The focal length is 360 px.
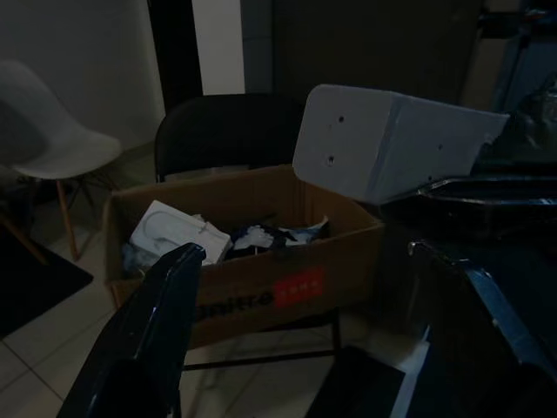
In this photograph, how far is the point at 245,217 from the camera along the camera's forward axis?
85.7 centimetres

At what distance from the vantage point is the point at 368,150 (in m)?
0.134

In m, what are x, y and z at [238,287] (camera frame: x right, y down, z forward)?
(-0.071, 0.128, 0.567)

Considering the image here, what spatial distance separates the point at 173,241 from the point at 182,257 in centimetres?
65.1

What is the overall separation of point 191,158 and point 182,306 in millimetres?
801

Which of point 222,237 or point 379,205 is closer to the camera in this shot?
point 379,205

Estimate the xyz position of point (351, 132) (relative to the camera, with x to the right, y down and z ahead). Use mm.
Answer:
(26, -29, 140)

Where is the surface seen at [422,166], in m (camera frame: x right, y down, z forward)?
(0.053, -0.015, 0.136)

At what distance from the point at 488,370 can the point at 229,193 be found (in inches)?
30.34

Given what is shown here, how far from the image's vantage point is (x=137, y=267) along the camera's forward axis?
0.675 meters

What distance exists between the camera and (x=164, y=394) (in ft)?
0.240

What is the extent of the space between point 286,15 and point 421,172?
865 mm

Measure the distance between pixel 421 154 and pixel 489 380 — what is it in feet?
0.277

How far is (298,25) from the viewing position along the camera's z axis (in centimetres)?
86.7

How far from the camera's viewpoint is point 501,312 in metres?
0.071

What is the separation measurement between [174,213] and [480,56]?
70.2cm

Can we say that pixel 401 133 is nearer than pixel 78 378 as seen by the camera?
No

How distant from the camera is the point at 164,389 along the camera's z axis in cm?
7.4

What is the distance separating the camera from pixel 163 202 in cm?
77.2

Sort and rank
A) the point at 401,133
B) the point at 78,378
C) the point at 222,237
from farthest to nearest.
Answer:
1. the point at 222,237
2. the point at 401,133
3. the point at 78,378

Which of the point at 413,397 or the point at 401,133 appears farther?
the point at 413,397

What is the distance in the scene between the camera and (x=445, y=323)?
8.7 cm

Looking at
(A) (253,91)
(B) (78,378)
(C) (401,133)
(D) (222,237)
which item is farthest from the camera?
(A) (253,91)
